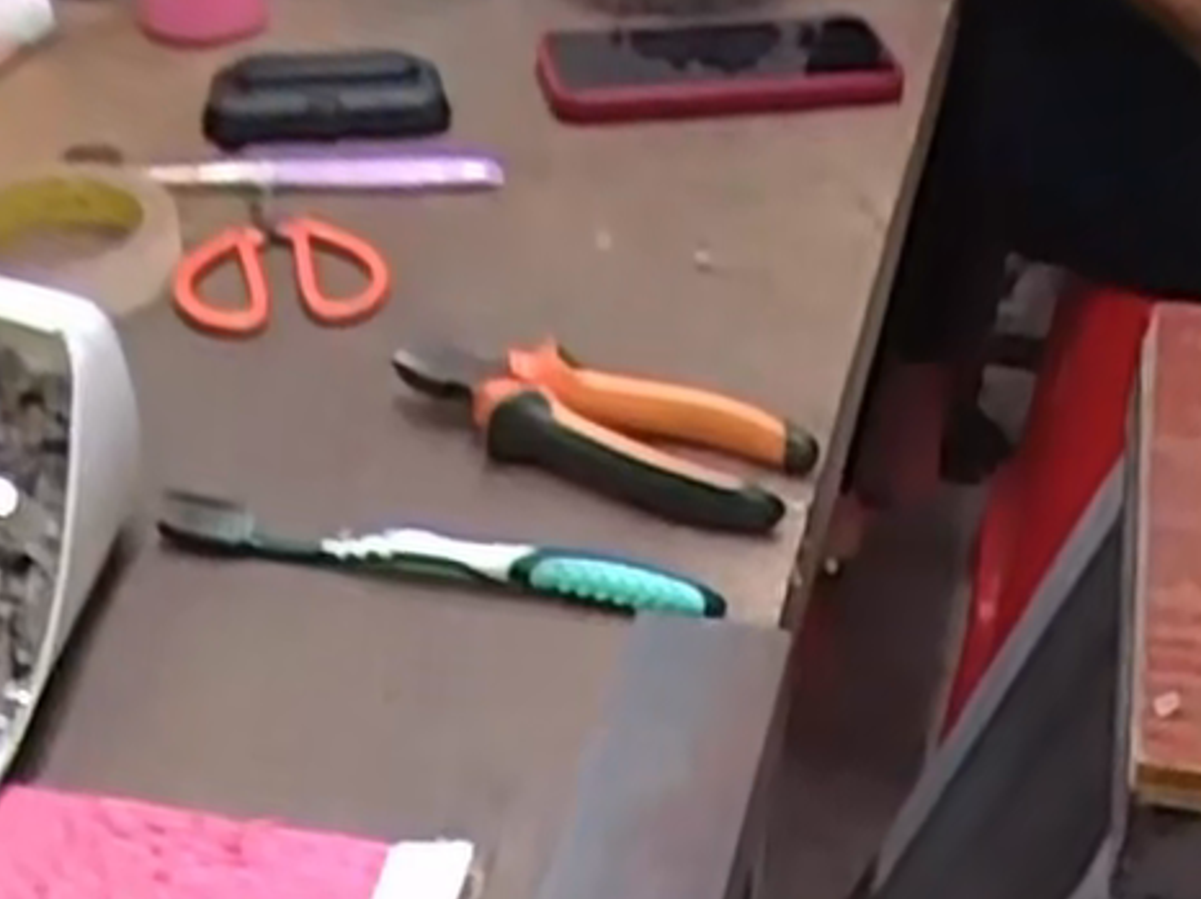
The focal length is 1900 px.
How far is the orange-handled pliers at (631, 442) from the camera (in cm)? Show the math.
Opposite edges: (394, 354), (810, 471)
Actual size across the view ≈ 15.1 cm
Apparent size = √((810 - 394)² + (471 - 354)²) = 432 px
Distance from the camera = focal length × actual size / apparent size = 1900 × 15.1 / 432 = 66.4 cm
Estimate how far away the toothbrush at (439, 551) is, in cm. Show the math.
Opposite edges: (156, 516), (723, 601)
Actual size across the view ≈ 18.6 cm
Apparent size = √((723 - 156)² + (601 - 516)²) = 573 px
Distance from the camera = focal length × actual size / apparent size = 1900 × 18.6 / 573 = 61.7 cm
